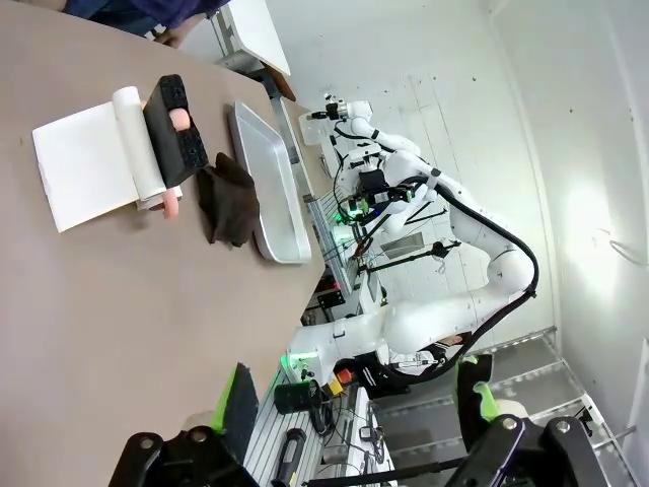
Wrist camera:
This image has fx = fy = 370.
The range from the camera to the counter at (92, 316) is 1.0 feet.
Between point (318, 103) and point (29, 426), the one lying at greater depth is point (318, 103).
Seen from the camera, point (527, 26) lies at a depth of 8.2 feet.
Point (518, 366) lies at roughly 12.3 feet from the camera.
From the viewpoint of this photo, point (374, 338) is 3.2 feet away.
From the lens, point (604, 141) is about 6.6 feet away.
